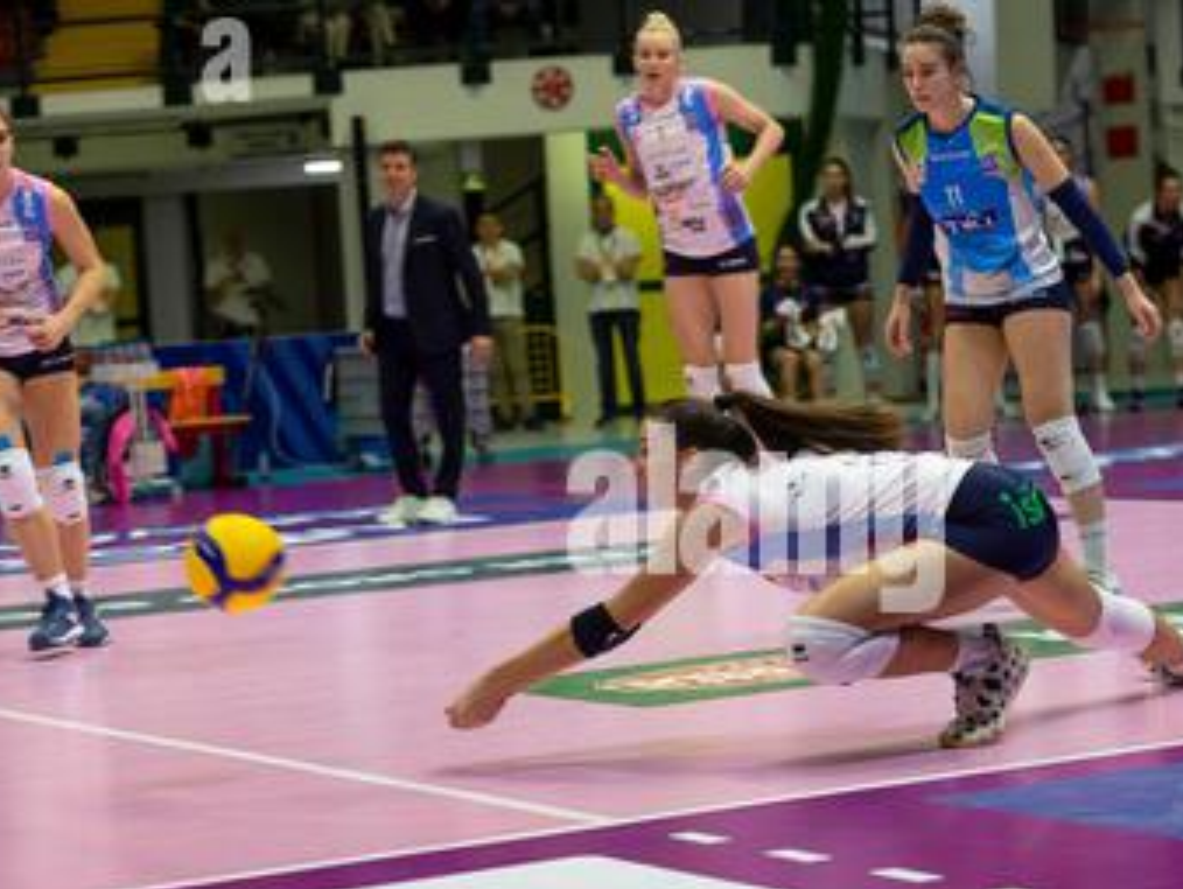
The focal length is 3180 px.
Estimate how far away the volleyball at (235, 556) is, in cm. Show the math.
Edges: (184, 562), (287, 562)
Physical size ≈ 29.3 cm
Size in pixels = 287 - 184 = 103 px
Distance = focal length × physical size / size in pixels = 3180 × 29.3 / 103 = 904.6 cm
